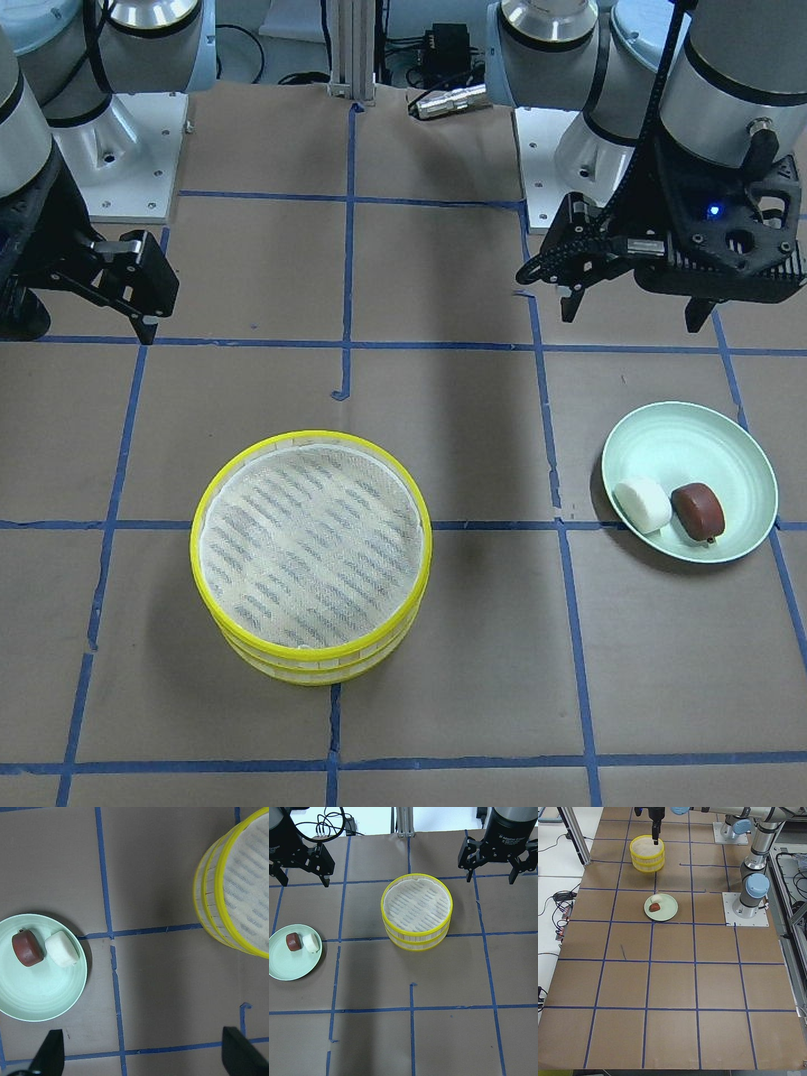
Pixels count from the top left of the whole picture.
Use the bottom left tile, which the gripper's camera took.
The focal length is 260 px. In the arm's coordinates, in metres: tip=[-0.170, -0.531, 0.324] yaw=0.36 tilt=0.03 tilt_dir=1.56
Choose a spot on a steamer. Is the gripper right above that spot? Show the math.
Steamer: pixel (208, 908)
Going straight down, the gripper lands at: (127, 957)
Error right in the picture ≈ 0.125 m
Error up in the picture ≈ 0.087 m
Picture right, in the arm's axes = (cos(yaw), sin(yaw)) = (cos(0.36), sin(0.36)) = (0.936, 0.352)
Picture up, in the arm's axes = (-sin(yaw), cos(yaw)) = (-0.352, 0.936)
Move = error right × picture right + error up × picture up = 0.125 × (0.936, 0.352) + 0.087 × (-0.352, 0.936) = (0.086, 0.125) m
New position = tip + move = (-0.170, -0.531) + (0.086, 0.125) = (-0.084, -0.406) m
Length of the move = √(0.086² + 0.125²) = 0.152 m
Lined up (within 0.02 m)? 0.152 ≥ 0.02, so no
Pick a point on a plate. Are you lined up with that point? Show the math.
Plate: pixel (35, 997)
Going straight down, the gripper lands at: (127, 957)
Error right in the picture ≈ -0.176 m
Error up in the picture ≈ -0.072 m
Picture right, in the arm's axes = (cos(yaw), sin(yaw)) = (cos(0.36), sin(0.36)) = (0.936, 0.352)
Picture up, in the arm's axes = (-sin(yaw), cos(yaw)) = (-0.352, 0.936)
Move = error right × picture right + error up × picture up = -0.176 × (0.936, 0.352) + (-0.072) × (-0.352, 0.936) = (-0.139, -0.129) m
New position = tip + move = (-0.170, -0.531) + (-0.139, -0.129) = (-0.309, -0.660) m
Length of the move = √((-0.139)² + (-0.129)²) = 0.190 m
Lined up (within 0.02 m)? 0.190 ≥ 0.02, so no
